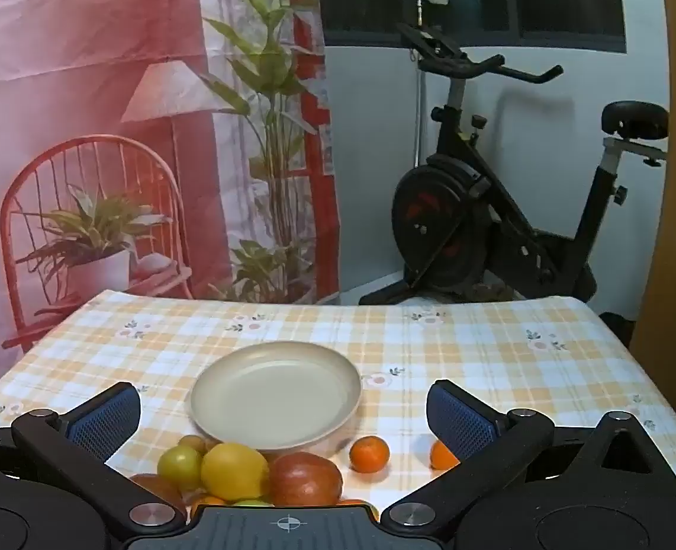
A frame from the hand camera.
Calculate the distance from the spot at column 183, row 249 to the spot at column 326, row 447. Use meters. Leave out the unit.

0.676

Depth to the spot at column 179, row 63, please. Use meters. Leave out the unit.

0.830

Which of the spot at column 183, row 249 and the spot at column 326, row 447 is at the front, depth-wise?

spot at column 326, row 447

